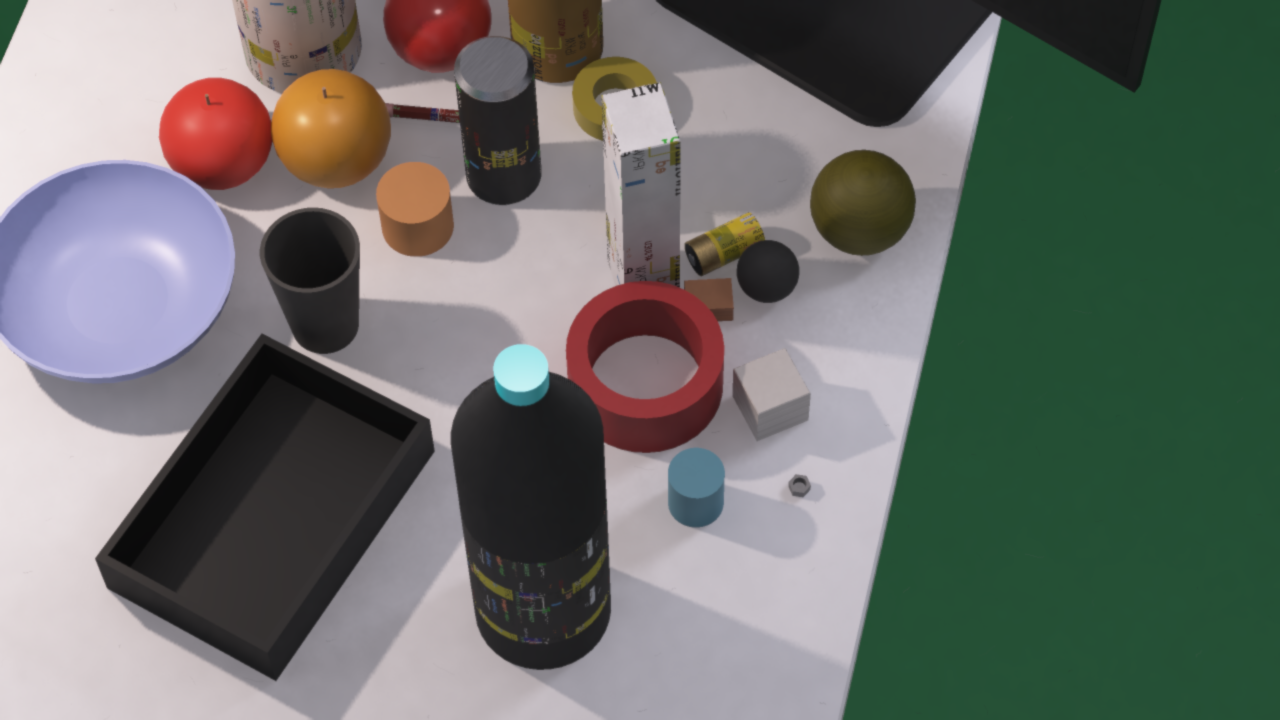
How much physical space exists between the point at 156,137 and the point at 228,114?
0.323 ft

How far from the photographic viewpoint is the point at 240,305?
6.392ft

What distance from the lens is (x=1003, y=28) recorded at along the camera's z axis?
3.16 m

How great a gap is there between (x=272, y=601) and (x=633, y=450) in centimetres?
25.7

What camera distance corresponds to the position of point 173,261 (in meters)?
1.96

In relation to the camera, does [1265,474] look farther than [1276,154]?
No

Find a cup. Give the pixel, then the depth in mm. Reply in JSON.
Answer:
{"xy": [315, 263], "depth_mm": 1916}

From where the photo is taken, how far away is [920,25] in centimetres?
204.8

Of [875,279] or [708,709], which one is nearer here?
[708,709]

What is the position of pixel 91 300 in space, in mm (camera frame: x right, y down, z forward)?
(-375, -41, 1947)

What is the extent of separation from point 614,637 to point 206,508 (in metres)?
0.28

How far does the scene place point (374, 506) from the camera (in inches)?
72.05

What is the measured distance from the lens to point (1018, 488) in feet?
9.43

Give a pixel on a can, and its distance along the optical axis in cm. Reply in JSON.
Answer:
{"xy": [498, 119], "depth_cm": 189.1}

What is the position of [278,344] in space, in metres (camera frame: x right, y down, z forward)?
(-0.239, -0.010, 1.881)

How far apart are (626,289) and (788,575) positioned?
0.22 m

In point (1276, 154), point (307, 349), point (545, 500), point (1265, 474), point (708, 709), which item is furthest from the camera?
point (1276, 154)

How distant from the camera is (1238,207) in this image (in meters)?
3.04

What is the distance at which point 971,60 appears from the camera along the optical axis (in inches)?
80.50
